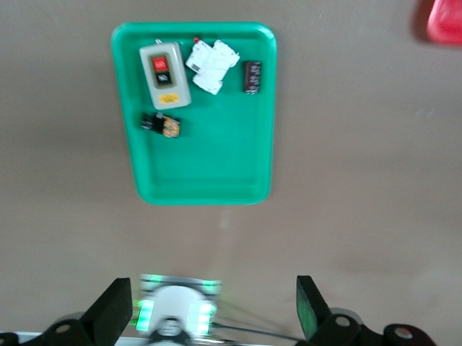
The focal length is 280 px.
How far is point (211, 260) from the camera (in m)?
0.672
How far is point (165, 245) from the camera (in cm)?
65.0
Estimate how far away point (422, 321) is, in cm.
78.0
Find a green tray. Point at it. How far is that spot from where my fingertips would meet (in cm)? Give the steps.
Where the fingertips would meet: at (215, 281), depth ≈ 16.4 cm
Green tray: at (209, 166), depth ≈ 56.0 cm
Forward = object depth - fingertip depth = 56.0 - 16.4 = 39.6 cm
Right of the fingertips ≈ -3.7 cm
Down from the fingertips ≈ -8.2 cm
Total distance = √(forward² + right² + down²) = √(39.6² + (-3.7)² + (-8.2)²) = 40.6 cm
